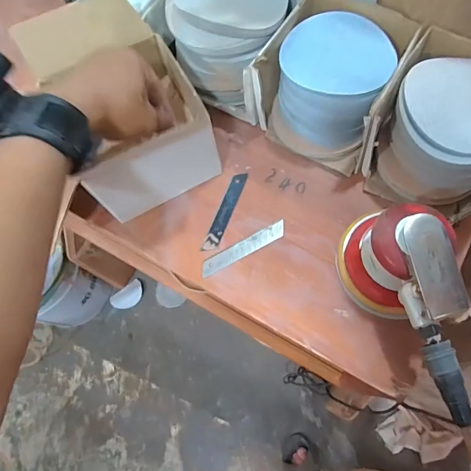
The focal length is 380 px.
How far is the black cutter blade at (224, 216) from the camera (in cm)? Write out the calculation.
Opposite edges: (241, 173), (208, 251)
True size: about 9.5 cm
Size in the image = sqrt((241 - 208)^2 + (251 - 173)^2) = 85 px
Distance from the camera = focal length * true size / size in the image = 380 * 9.5 / 85 = 42.5 cm
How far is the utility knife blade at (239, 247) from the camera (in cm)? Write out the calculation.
Opposite edges: (202, 271), (284, 227)
True size: about 10.1 cm
Size in the image = sqrt((284 - 202)^2 + (271 - 227)^2) = 93 px
Distance from the camera = focal length * true size / size in the image = 380 * 10.1 / 93 = 41.3 cm
